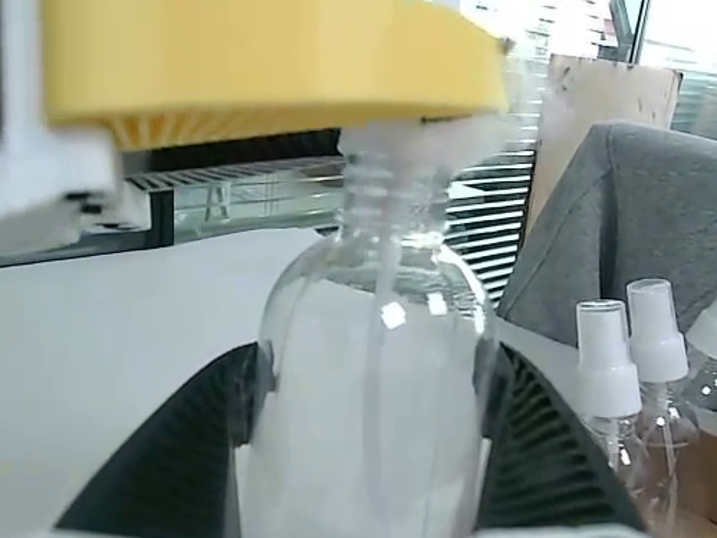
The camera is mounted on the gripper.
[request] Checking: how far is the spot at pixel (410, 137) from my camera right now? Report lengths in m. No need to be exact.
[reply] 0.11
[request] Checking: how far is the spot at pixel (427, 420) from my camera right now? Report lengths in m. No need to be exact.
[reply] 0.12
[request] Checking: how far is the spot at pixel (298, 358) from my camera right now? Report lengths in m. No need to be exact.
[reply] 0.12
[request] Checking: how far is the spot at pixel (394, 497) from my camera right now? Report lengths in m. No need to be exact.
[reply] 0.12
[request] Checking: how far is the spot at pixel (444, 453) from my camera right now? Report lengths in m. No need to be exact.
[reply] 0.12
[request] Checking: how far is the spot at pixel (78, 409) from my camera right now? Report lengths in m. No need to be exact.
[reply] 0.42
